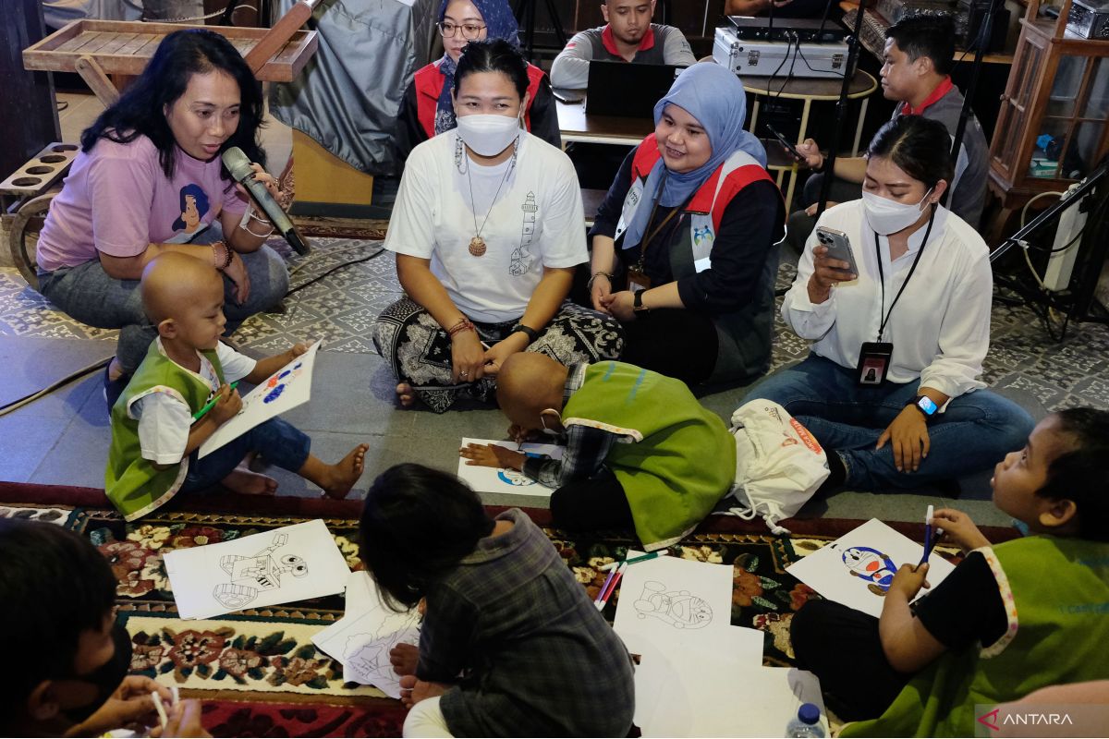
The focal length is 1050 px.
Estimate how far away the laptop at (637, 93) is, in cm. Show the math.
Edge pixels: (588, 76), (674, 82)
Actual size ≈ 34.5 cm
Size in pixels = sqrt((674 - 588)^2 + (82 - 76)^2) = 86 px
Depth = focal length * actual size / size in pixels = 1050 * 34.5 / 86 = 421.2 cm
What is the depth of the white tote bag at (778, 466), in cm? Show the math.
Edge pixels: (775, 403), (775, 533)
Actual size ≈ 34.3 cm
Size in pixels = 533 - 403 = 130 px
Depth = focal length * actual size / size in pixels = 1050 * 34.3 / 130 = 277.0 cm
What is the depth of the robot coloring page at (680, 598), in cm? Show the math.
Edge pixels: (616, 604), (731, 604)
Actual size ≈ 27.0 cm
Size in pixels = 731 - 616 = 115 px
Depth = focal length * actual size / size in pixels = 1050 * 27.0 / 115 = 246.5 cm
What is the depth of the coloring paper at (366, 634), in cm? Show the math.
Edge pixels: (312, 637), (400, 691)
Actual size ≈ 22.8 cm
Size in pixels = sqrt((400 - 312)^2 + (691 - 637)^2) = 103 px
Depth = focal length * actual size / size in pixels = 1050 * 22.8 / 103 = 232.4 cm
